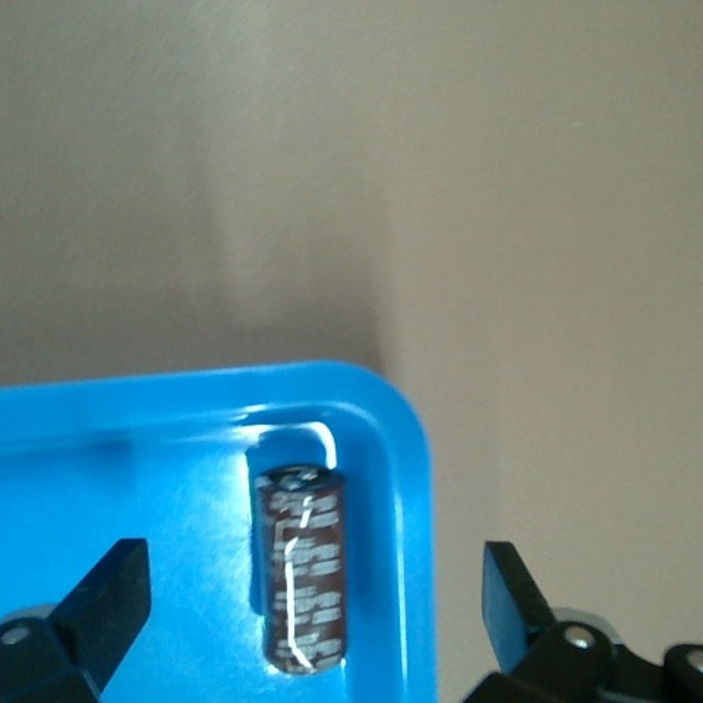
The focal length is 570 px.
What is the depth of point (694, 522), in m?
0.257
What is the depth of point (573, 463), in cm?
23.4
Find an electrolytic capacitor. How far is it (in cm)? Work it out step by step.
Position in the image: (305, 566)
Endpoints: (297, 464), (305, 674)
Size in the image = √((305 - 297)² + (674 - 464)²) = 210 px
Real size ≈ 6.7 cm
Depth = focal length × real size / size in the image = 570 × 6.7 / 210 = 18.2 cm
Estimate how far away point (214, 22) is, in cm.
17.5
